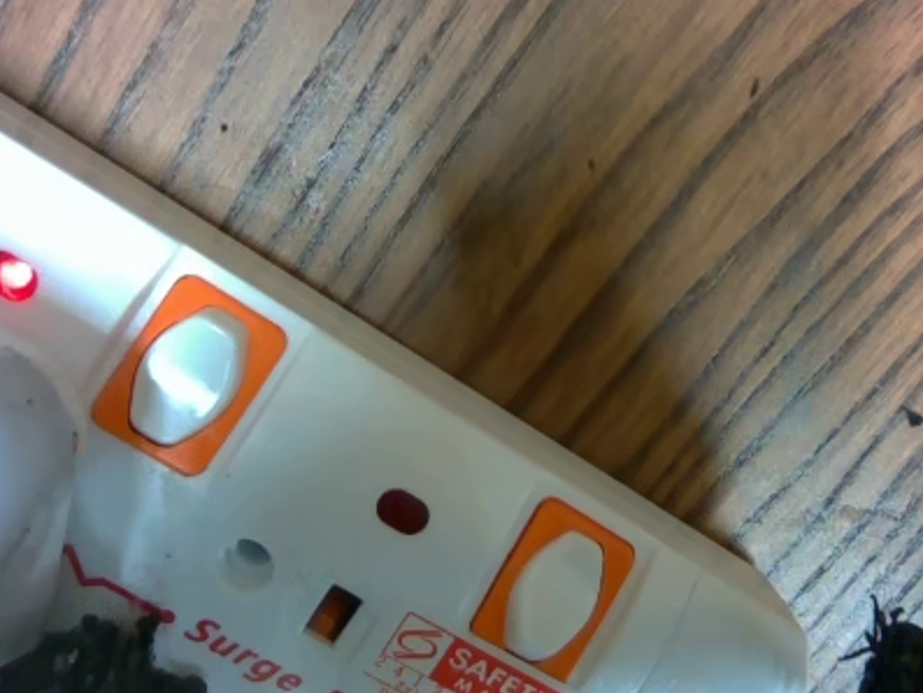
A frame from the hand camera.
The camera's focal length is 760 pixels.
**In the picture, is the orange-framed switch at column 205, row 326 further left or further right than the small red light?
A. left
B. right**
B.

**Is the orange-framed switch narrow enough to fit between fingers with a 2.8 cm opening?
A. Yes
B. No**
A.

